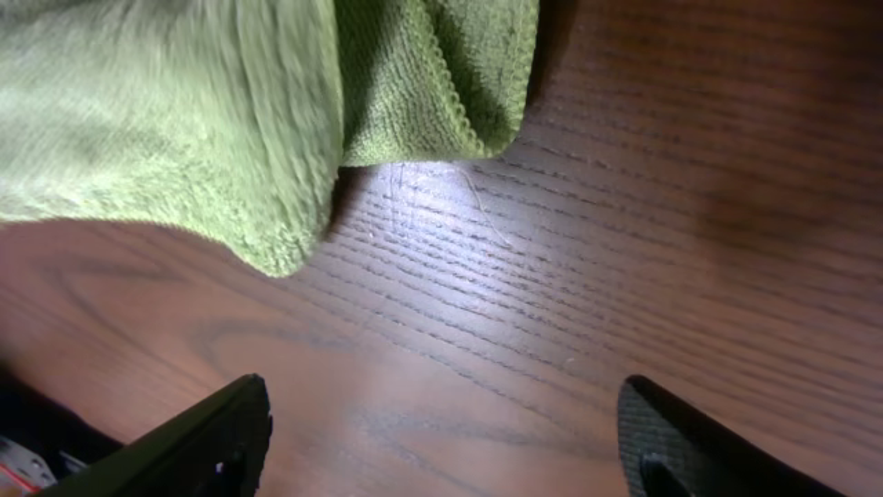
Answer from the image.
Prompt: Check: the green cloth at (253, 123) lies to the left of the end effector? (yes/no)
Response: Yes.

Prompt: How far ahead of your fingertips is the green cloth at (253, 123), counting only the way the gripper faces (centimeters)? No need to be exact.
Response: 5

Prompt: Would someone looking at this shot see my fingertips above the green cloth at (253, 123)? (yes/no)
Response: No.

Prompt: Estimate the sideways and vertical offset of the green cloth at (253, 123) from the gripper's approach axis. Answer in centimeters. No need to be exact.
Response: left by 5, then up by 5

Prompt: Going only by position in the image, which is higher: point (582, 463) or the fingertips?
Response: The fingertips.

